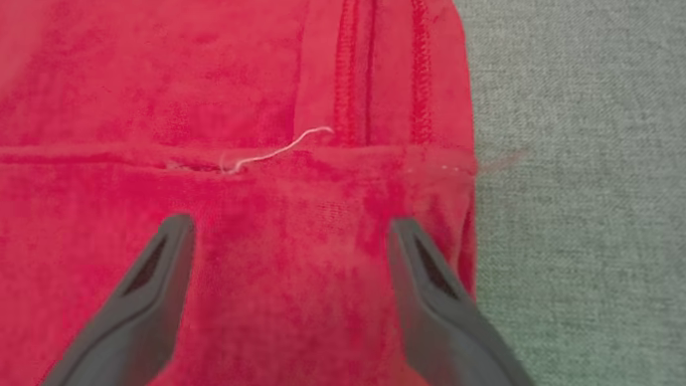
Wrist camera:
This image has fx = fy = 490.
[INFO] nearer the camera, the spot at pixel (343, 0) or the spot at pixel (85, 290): the spot at pixel (85, 290)
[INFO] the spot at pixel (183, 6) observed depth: 172 millimetres
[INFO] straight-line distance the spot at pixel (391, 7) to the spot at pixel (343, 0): 16 millimetres
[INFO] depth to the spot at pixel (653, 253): 131 millimetres
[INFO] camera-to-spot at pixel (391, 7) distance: 160 millimetres
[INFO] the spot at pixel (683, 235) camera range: 132 millimetres
